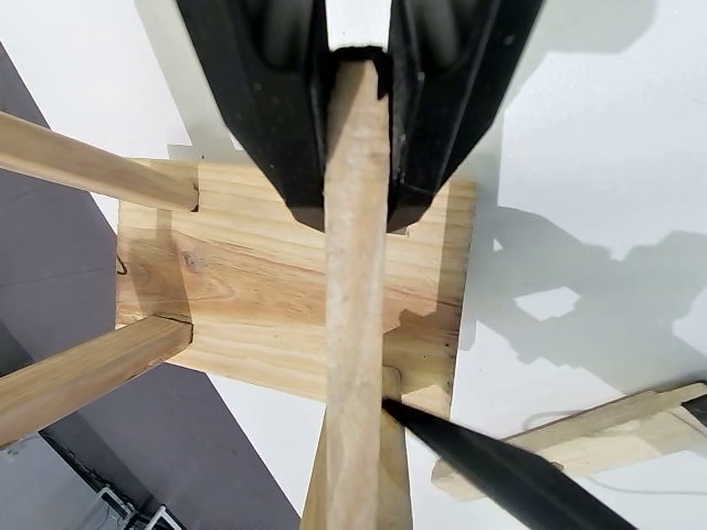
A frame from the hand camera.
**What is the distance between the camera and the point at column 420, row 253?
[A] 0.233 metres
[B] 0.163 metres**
B

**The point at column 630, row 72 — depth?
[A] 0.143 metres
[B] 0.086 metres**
A

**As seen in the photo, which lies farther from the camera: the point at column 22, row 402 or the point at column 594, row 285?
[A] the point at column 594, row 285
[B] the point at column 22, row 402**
A

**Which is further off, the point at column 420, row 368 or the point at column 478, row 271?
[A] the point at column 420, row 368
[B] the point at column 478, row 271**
B

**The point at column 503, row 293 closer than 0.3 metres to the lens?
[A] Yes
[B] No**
A

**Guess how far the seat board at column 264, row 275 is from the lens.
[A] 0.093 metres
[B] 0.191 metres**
B

